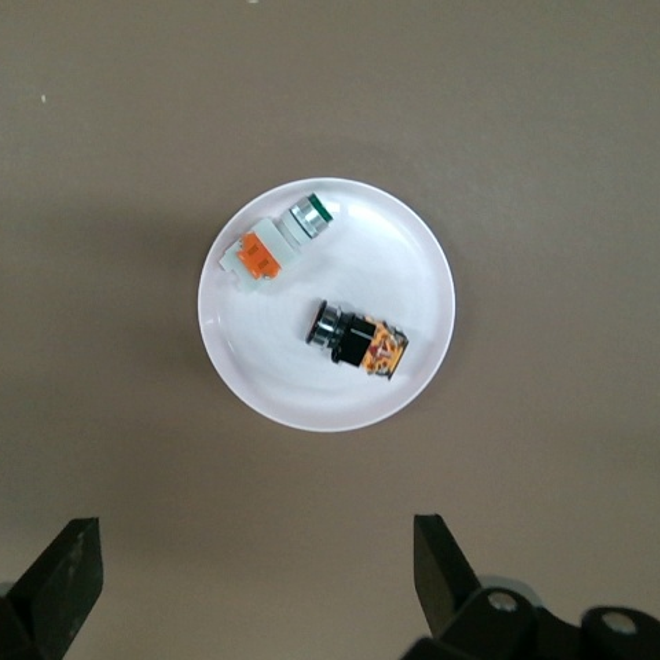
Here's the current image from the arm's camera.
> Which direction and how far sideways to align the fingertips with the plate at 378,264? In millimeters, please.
Probably 76 millimeters right.
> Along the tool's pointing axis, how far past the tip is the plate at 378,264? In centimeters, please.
About 23.1 centimeters along the axis.
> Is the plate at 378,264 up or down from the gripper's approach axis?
Move up.
